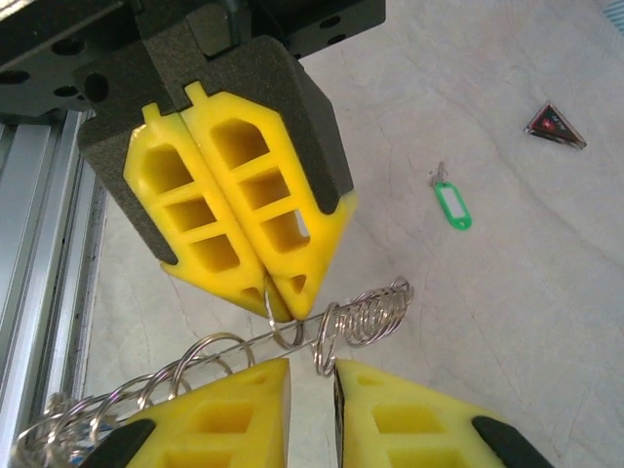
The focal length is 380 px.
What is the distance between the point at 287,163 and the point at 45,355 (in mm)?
208

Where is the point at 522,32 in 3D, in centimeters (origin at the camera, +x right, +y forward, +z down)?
(29.9, 52.8, -28.2)

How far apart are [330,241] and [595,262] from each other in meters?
0.34

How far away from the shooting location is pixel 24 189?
0.843 ft

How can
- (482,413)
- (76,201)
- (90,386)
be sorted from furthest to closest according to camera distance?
1. (76,201)
2. (90,386)
3. (482,413)

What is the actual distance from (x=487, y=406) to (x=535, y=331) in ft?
0.25

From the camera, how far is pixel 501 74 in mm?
459

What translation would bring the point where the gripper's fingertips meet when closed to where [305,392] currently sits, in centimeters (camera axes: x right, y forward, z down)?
(-0.3, 13.5, 5.8)

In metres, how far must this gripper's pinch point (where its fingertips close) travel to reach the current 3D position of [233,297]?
0.03

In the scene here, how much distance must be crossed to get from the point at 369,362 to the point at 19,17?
23.1 centimetres

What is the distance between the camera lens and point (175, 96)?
0.08 m

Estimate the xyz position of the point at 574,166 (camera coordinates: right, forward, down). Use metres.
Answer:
(0.279, 0.396, -0.072)

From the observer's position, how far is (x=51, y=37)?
7.7 centimetres

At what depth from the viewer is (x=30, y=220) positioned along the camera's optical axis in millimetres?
247

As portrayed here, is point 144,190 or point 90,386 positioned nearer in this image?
point 144,190

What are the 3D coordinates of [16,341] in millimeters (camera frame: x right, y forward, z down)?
(-161, 210, 59)

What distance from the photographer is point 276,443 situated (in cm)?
6.5

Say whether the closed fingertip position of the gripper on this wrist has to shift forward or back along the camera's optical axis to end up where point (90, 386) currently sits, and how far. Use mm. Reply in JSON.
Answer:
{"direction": "forward", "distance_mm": 113}

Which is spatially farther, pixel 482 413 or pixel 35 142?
pixel 35 142

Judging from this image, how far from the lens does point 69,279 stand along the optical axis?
0.768ft

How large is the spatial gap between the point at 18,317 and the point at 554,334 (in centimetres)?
35.7

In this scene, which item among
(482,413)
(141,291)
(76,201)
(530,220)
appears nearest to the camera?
(482,413)

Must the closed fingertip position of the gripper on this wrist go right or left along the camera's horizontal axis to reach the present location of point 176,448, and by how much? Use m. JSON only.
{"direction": "left", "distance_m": 0.021}

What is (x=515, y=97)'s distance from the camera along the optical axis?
43.8cm

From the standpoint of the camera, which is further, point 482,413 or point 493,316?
point 493,316

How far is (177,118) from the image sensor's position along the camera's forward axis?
0.08 meters
